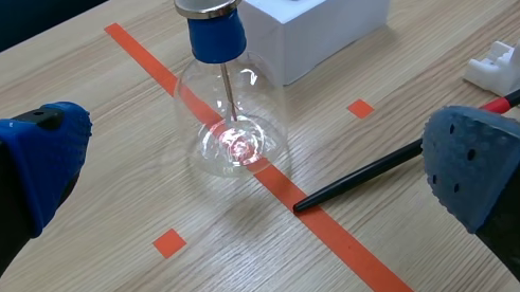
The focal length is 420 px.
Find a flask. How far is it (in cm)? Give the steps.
Pixel: (230, 107)
Opposite edges: (178, 80), (274, 73)
Size in the image = √((274 − 178)² + (80 − 73)²) = 96 px
Actual size ≈ 7.8 cm
Depth = focal length × actual size ÷ size in the image = 420 × 7.8 ÷ 96 = 34.1 cm
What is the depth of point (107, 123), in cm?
43.4
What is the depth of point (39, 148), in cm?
9.4
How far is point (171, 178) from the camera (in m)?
0.37
